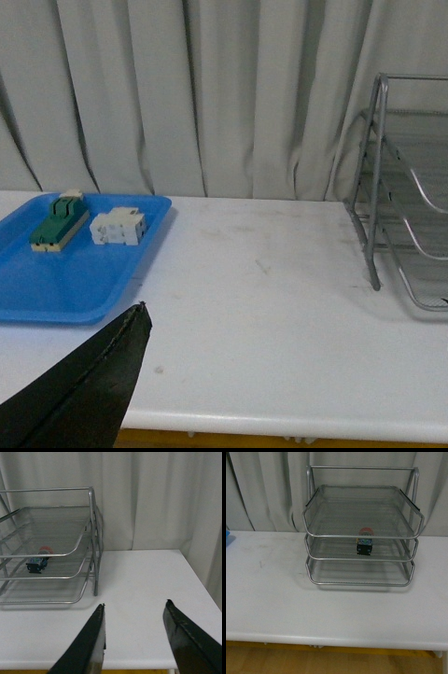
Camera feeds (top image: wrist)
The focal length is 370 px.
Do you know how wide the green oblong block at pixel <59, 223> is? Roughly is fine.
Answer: approx. 56 mm
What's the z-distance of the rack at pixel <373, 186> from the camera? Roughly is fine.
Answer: approx. 537 mm
